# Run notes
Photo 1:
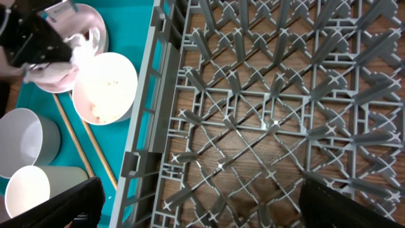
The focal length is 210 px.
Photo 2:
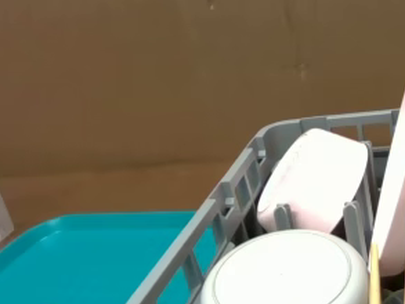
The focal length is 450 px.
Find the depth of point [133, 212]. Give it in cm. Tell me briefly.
62 cm from the camera.
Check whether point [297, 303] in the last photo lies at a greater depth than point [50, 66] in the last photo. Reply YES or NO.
NO
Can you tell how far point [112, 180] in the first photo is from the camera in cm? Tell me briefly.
Around 34 cm.
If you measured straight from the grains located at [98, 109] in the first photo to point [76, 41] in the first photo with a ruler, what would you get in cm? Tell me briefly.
~14 cm
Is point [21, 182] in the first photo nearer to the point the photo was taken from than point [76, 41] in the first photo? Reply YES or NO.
YES
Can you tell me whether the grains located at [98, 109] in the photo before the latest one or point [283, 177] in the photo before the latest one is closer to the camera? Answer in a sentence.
Point [283, 177] in the photo before the latest one is in front.
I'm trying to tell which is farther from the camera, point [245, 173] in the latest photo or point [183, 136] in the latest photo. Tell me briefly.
Point [183, 136] in the latest photo, by depth.
